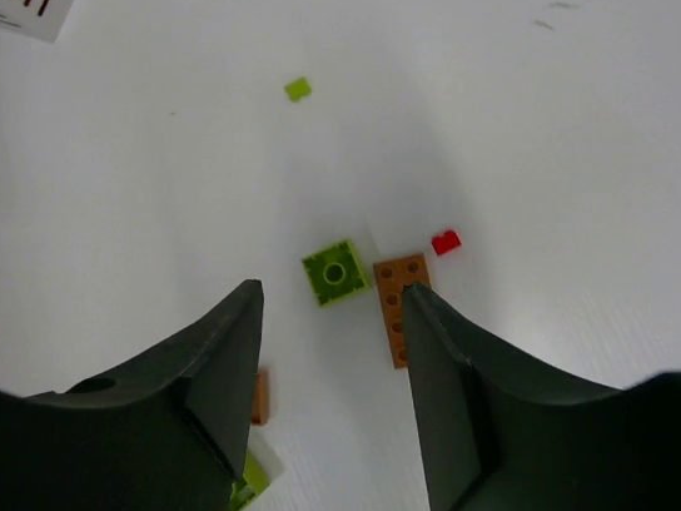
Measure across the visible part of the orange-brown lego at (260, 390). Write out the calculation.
True span: about 3.2 cm
Opposite edges: (260, 370), (260, 425)
Span in pixels = 425 - 370 = 55 px
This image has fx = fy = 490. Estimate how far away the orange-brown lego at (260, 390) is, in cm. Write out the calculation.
Depth = focal length * true span / span in pixels = 490 * 3.2 / 55 = 28.5 cm
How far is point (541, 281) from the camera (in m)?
0.283
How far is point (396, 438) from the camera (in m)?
0.286
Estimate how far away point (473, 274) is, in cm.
29.3
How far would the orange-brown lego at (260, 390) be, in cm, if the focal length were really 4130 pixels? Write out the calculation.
Depth = focal length * true span / span in pixels = 4130 * 3.2 / 55 = 240.3 cm
